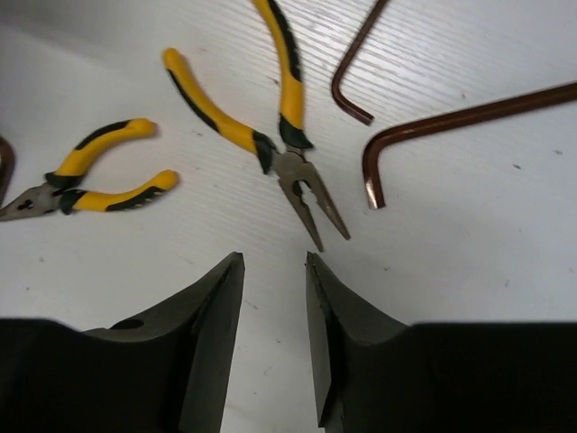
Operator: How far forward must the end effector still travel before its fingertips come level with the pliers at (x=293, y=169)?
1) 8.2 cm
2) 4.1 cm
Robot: 1
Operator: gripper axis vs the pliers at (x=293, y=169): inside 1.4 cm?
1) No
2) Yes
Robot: 1
